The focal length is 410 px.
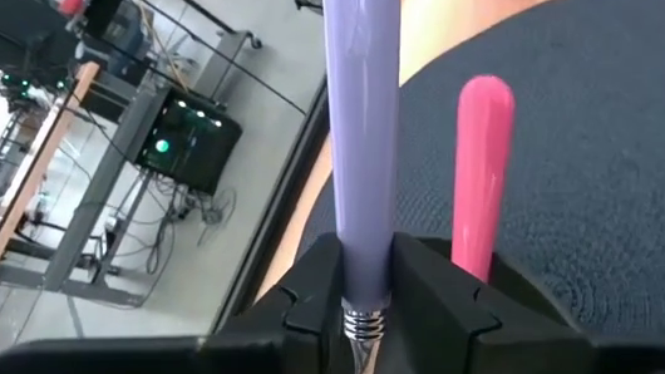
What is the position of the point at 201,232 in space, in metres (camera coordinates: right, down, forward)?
(-0.809, 0.282, 2.498)

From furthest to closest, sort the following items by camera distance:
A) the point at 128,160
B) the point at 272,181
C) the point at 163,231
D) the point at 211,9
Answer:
1. the point at 211,9
2. the point at 163,231
3. the point at 128,160
4. the point at 272,181

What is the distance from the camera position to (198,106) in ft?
8.183

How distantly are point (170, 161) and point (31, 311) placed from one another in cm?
291.9

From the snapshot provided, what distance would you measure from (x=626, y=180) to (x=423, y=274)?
0.171m

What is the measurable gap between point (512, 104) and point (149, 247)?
3.179 meters

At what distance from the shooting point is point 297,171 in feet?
1.222

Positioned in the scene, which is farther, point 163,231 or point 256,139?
point 163,231

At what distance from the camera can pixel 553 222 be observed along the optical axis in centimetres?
21.1

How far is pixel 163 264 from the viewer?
2702mm

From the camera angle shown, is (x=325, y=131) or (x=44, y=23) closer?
(x=325, y=131)

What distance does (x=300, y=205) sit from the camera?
1.201 feet

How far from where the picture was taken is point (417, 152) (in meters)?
0.291

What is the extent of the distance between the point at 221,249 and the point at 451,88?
2.130 m

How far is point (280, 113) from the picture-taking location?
2343 millimetres

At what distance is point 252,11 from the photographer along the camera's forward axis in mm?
3250

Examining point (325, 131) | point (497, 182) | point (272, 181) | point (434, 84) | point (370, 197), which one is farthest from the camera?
point (272, 181)

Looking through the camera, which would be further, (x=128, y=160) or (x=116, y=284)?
(x=116, y=284)

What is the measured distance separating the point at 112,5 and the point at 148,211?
1510 millimetres

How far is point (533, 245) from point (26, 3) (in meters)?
3.266

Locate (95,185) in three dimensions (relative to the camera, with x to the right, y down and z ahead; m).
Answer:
(-1.480, -0.012, 2.500)

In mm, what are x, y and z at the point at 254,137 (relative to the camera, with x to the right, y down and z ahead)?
(-478, -303, 2463)

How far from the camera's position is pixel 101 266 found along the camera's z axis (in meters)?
2.769
